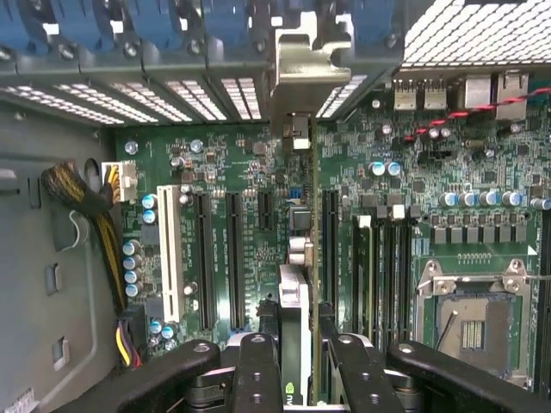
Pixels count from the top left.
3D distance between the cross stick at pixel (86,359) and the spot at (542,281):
Not in view
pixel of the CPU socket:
(473,319)
